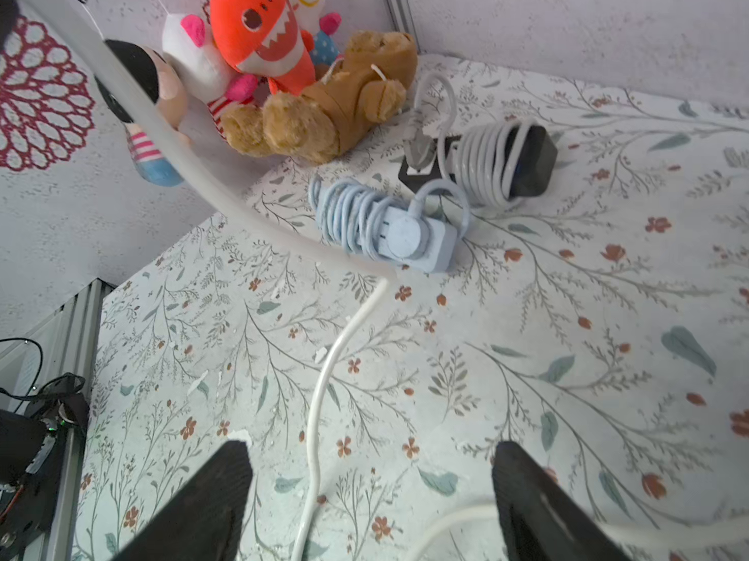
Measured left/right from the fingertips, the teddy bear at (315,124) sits 7 centimeters left.
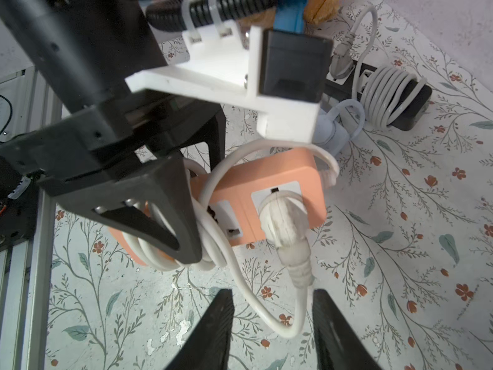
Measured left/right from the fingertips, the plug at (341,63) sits 10 centimeters right.
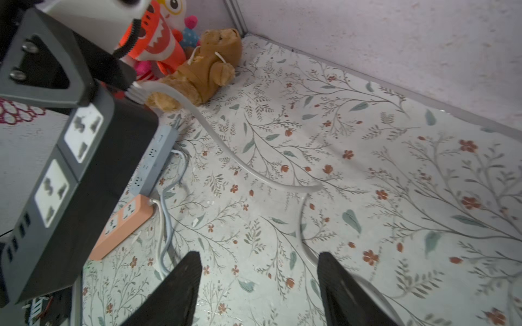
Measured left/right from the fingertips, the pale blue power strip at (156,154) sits 25 centimeters left.
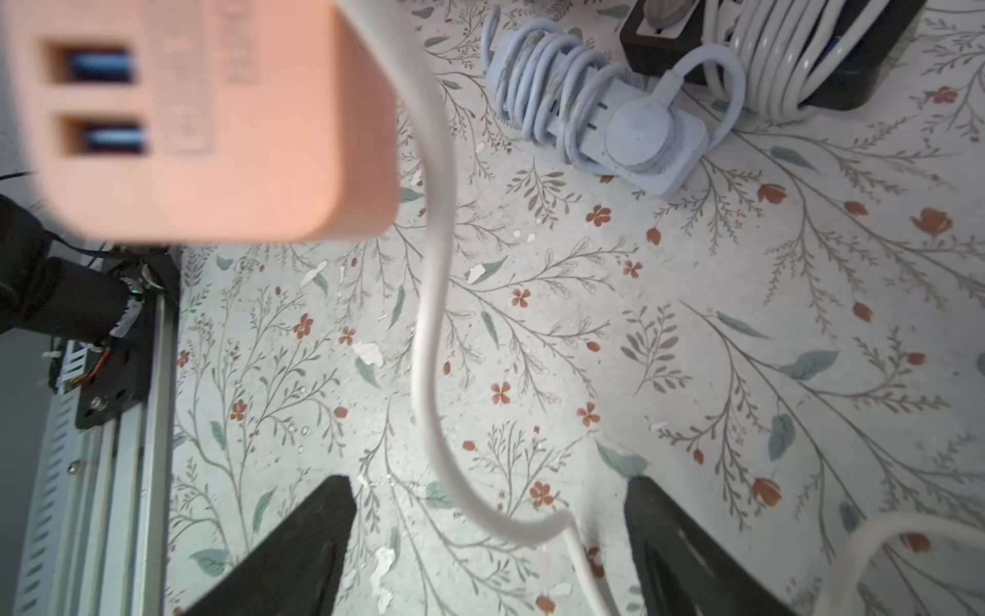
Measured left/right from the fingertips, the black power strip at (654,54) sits 12 centimeters right.
